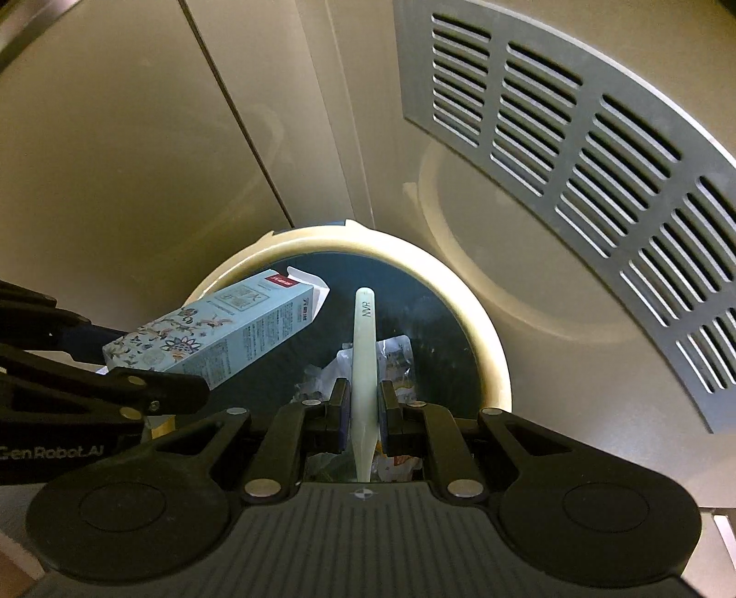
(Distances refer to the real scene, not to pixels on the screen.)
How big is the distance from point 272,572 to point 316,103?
0.298 meters

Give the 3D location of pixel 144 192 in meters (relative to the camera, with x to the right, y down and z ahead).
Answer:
(-0.172, -0.088, 0.215)

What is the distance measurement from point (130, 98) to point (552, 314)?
29.3cm

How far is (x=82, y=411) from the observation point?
0.078m

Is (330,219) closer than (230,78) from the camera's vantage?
No

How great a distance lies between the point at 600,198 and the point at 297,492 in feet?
0.422

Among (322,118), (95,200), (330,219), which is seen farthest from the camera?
(330,219)

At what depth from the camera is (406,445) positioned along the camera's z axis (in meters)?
0.088

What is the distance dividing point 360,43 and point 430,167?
8.8 centimetres

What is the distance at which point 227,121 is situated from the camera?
21.6 centimetres

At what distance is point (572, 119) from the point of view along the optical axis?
0.088m

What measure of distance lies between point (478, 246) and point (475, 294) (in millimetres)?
54

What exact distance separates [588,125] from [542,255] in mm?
79

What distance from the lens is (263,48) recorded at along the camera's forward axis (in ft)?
0.601

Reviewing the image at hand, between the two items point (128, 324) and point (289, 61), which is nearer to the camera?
point (289, 61)

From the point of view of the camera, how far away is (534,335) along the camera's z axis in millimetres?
205

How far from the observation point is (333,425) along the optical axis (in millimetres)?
92

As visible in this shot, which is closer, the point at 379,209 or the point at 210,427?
the point at 210,427

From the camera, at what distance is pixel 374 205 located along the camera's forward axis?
1.044 ft

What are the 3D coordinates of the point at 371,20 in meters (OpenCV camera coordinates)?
(0.002, -0.148, 0.132)

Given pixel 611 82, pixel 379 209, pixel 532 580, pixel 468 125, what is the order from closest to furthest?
pixel 532 580 < pixel 611 82 < pixel 468 125 < pixel 379 209

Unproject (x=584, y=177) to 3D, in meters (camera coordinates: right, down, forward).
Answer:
(0.079, -0.047, 0.101)

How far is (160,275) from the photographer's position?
0.284 metres
